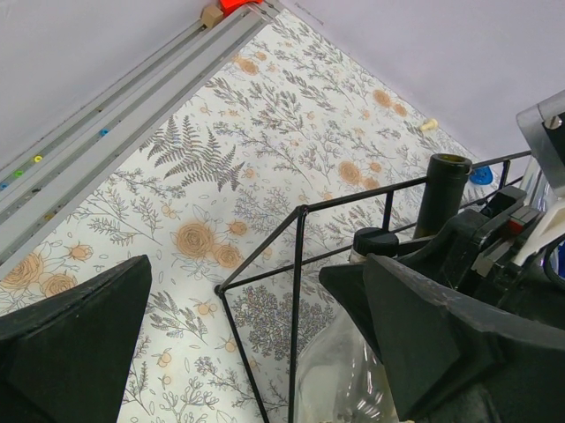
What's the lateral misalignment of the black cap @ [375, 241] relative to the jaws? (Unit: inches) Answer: right 2.8 in
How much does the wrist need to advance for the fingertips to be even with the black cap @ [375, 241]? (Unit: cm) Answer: 5.9 cm
